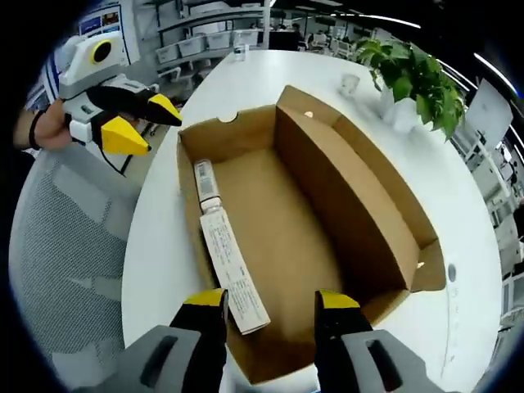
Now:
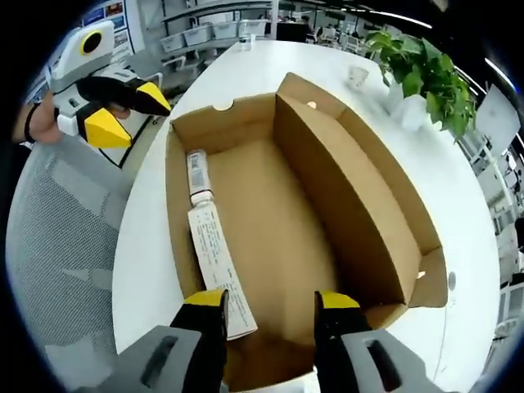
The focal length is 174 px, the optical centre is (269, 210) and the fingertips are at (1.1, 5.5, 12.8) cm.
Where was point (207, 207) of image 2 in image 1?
[217, 212]
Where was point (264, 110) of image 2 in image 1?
[265, 121]
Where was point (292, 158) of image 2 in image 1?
[293, 165]
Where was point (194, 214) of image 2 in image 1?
[205, 219]
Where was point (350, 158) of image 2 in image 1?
[347, 162]
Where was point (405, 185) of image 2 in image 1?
[400, 184]
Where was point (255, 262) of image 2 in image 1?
[263, 261]
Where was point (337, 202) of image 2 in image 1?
[338, 203]
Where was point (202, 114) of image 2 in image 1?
[208, 125]
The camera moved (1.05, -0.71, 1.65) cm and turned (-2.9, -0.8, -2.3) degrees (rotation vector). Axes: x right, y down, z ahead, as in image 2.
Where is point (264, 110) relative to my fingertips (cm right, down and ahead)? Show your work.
In image 1: (265, 121)
Lens distortion: too large to triangulate
Depth by eye ≈ 22.0 cm
Right of the camera ≈ -0.9 cm
Down from the camera ≈ -14.4 cm
From the fingertips = (right, down, depth) - fingertips = (-0.9, -14.4, 22.0) - (1.1, 5.5, 12.8) = (-2.0, -19.9, 9.2) cm
Between the fingers? no
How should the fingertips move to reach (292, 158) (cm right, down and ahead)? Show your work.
In image 1: (293, 165)
Lens distortion: small
With the camera's turn undone = (293, 165) rotated by (2.9, 0.8, 2.3) degrees = (298, 156)
Parallax in x = 298 - 292 = 6 px, too small to triangulate
Depth by eye ≈ 23.5 cm
Right of the camera ≈ 3.2 cm
Down from the camera ≈ -7.3 cm
From the fingertips = (right, down, depth) - fingertips = (3.2, -7.3, 23.5) - (1.1, 5.5, 12.8) = (2.1, -12.8, 10.7) cm
Between the fingers? no
